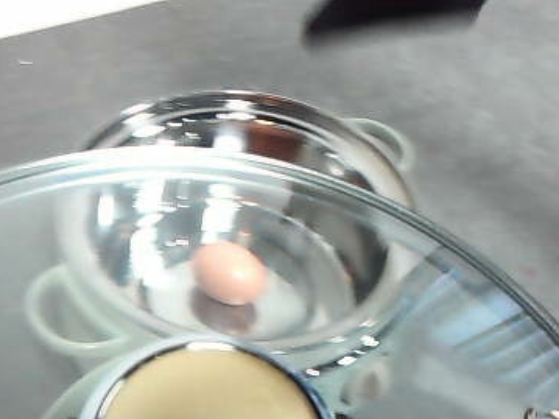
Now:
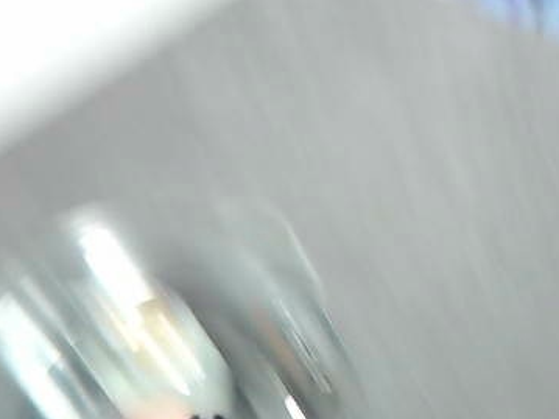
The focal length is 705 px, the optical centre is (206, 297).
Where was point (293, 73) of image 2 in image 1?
[440, 64]
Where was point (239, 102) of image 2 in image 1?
[382, 74]
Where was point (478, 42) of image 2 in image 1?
out of view
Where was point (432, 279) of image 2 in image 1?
[528, 265]
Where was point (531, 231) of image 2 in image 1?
out of view
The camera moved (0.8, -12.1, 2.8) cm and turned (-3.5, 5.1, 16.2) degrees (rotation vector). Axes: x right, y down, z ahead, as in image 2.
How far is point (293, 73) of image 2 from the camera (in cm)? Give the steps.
In image 1: (440, 64)
Lens distortion: small
With the camera's turn undone = (440, 64) rotated by (3.5, -5.1, -16.2) degrees = (298, -27)
Shift in y = -27 - 73 = -100 px
Pixels from centre = -27 - 297 = -324 px
Depth = (focal length × move down - pixels from centre × move ahead) / shift = (705 × (-12.1) - (-324) × 2.8) / (-100) = (-8530.5 - (-907.2)) / (-100) = -7623.3 / (-100) = 76.2 cm
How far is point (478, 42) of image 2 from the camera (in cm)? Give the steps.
In image 1: out of view, so can't triangulate
Estimated depth ≈ 78.5 cm
